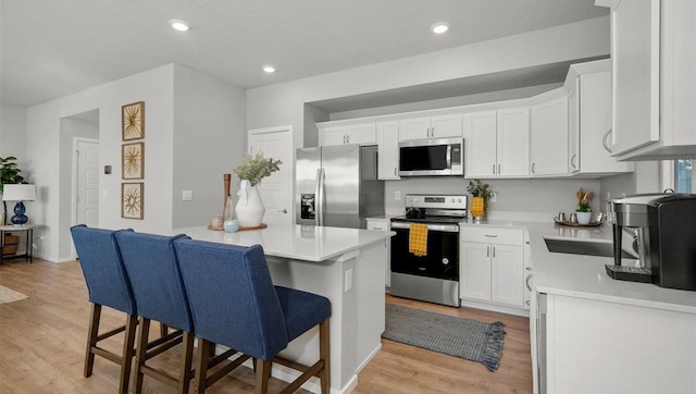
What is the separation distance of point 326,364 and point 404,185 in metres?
2.83

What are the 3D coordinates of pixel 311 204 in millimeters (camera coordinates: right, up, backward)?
(-462, -90, -4105)

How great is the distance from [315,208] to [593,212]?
299 cm

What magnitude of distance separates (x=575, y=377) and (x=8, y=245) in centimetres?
788

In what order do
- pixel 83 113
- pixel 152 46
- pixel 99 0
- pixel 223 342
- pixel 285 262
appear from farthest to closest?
pixel 83 113
pixel 152 46
pixel 99 0
pixel 285 262
pixel 223 342

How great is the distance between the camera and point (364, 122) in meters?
4.10

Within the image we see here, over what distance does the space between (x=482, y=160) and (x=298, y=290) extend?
2515mm

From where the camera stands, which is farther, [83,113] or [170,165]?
[83,113]

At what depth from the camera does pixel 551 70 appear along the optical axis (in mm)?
3127

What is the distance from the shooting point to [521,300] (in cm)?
307

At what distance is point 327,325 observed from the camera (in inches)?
71.0

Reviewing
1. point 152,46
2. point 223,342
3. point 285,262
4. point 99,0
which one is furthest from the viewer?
point 152,46

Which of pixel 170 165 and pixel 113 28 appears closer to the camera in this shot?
pixel 113 28

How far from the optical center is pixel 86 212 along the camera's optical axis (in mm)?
5770

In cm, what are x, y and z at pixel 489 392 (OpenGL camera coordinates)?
(87, -119, -198)

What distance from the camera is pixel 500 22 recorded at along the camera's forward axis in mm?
2818

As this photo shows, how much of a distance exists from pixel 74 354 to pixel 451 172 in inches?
145

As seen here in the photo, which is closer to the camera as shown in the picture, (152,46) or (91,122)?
(152,46)

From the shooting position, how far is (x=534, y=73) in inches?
126

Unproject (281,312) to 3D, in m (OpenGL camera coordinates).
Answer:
(-0.30, -0.51, -1.44)

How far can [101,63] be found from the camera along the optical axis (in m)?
3.81

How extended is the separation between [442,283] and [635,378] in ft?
7.76

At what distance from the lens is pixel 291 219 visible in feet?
14.4
